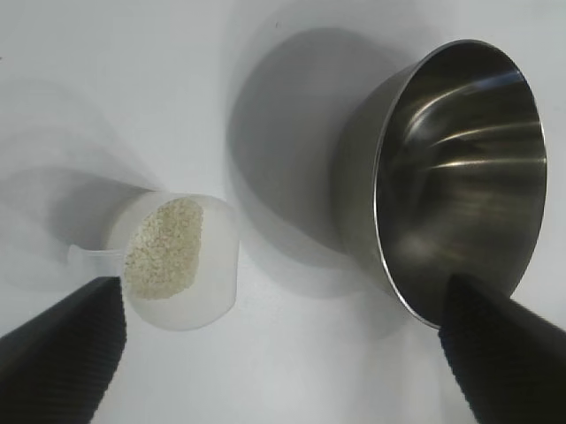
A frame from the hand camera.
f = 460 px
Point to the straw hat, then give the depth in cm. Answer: I don't see a straw hat.
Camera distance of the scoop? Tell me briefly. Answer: Roughly 28.8 cm.
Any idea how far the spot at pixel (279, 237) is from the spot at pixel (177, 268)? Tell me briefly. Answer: Somewhere around 10.8 cm.
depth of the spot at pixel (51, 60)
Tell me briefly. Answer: The camera is 27.3 cm from the spot at pixel (51, 60).
